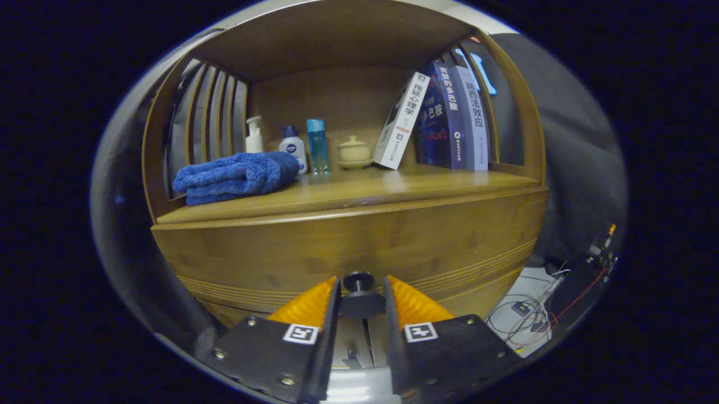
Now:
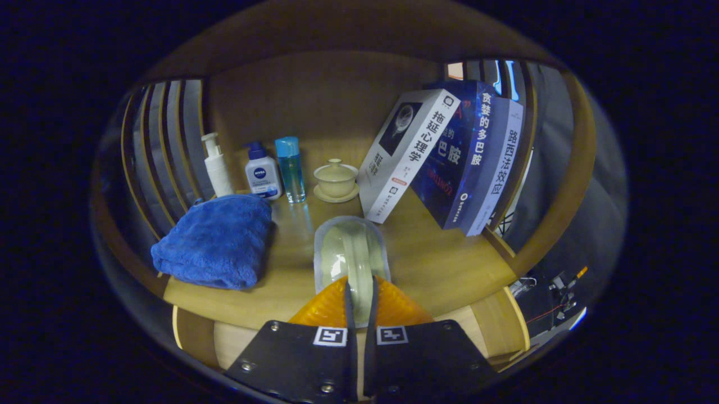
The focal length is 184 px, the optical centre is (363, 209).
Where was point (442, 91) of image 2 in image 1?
[415, 73]
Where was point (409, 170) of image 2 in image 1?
[408, 121]
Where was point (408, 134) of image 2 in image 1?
[401, 102]
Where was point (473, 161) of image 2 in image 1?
[451, 107]
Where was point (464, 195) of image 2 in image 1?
[456, 134]
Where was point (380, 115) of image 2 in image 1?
[384, 110]
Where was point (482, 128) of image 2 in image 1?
[447, 86]
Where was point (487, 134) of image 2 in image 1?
[453, 90]
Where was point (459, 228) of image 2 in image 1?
[466, 166]
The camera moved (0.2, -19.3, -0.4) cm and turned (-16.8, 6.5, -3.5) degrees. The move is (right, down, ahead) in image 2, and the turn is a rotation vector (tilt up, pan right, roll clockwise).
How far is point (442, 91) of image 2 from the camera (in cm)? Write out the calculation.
In image 1: (415, 73)
Lens distortion: too large to triangulate
Depth: about 16.7 cm
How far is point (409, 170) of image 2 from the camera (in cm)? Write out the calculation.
In image 1: (408, 121)
Lens distortion: too large to triangulate
Depth: about 23.5 cm
